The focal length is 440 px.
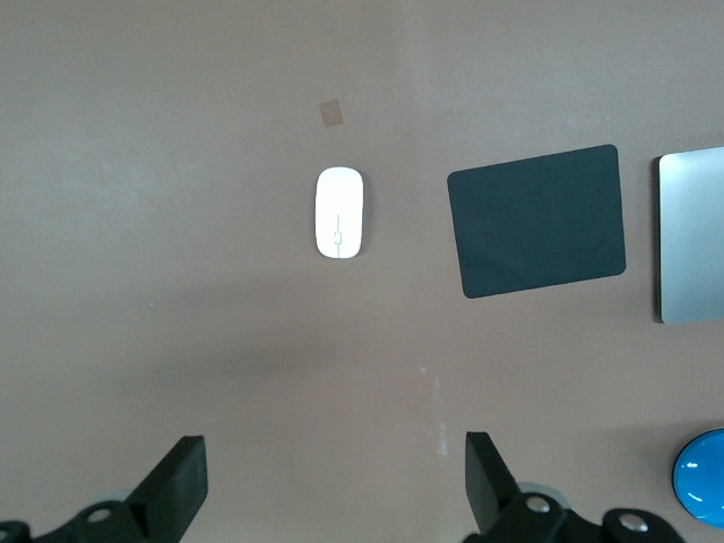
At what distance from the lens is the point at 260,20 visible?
0.516 meters

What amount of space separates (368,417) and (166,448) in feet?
0.966

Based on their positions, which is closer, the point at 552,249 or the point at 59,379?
the point at 552,249

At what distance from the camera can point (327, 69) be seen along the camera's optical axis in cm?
52.3

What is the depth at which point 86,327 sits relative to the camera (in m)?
0.597

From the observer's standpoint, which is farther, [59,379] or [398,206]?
[59,379]

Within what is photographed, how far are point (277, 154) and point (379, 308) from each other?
0.233 meters

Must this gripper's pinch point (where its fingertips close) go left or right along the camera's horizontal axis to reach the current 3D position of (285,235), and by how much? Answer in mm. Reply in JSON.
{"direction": "left", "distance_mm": 92}

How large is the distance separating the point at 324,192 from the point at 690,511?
0.659m

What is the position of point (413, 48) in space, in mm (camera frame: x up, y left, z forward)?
(269, -56, 514)

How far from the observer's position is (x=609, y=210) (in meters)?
0.538

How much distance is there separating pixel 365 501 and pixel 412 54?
60.0 centimetres

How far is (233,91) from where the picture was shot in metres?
0.532

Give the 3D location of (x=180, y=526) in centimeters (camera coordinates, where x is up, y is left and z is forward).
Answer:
(-7.5, 5.5, 13.0)

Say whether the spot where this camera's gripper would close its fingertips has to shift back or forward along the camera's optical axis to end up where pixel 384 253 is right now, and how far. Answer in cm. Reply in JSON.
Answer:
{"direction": "forward", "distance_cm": 39.7}

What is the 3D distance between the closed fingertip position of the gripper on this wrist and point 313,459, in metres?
0.500

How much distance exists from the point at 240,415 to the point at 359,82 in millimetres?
468

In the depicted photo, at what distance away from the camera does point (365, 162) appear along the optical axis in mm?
542

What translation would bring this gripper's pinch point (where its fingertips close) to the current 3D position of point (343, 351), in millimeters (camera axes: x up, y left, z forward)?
(-38, 19, 423)

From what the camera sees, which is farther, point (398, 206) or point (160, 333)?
point (160, 333)

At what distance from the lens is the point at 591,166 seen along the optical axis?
0.530m

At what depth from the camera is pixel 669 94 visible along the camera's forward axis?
511 millimetres

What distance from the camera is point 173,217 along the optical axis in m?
0.564

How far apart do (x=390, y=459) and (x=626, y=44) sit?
600 mm

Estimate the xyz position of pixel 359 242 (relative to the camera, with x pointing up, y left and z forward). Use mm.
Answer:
(42, 8, 547)
